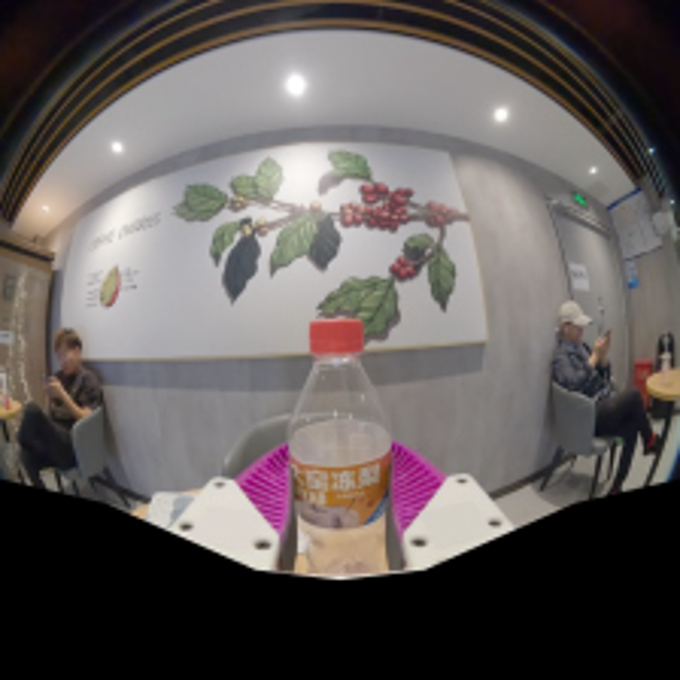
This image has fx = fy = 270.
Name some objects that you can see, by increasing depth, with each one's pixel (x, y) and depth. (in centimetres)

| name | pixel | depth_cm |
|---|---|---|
| gray chair | [268, 435] | 99.1 |
| coffee plant wall picture | [250, 250] | 124.2 |

